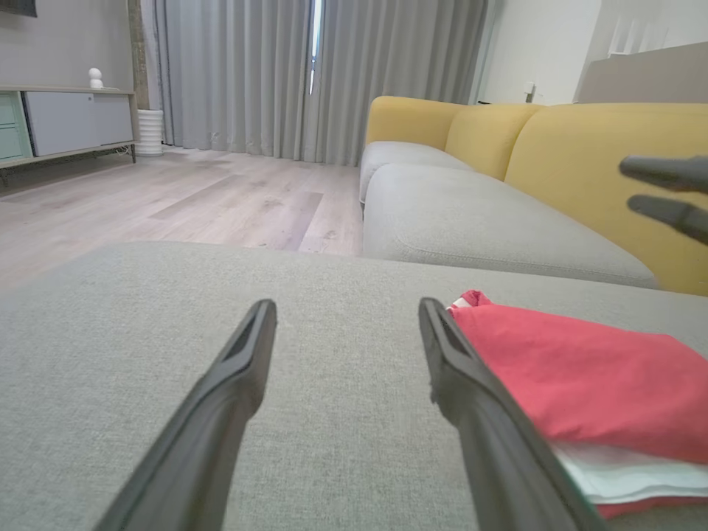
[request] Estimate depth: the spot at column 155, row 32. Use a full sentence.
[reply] The depth of the spot at column 155, row 32 is 3.28 m.
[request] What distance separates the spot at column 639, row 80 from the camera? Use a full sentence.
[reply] Measured from the camera, the spot at column 639, row 80 is 1.32 m away.
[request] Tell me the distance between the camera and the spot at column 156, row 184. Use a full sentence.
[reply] The estimated depth of the spot at column 156, row 184 from the camera is 2.19 m.
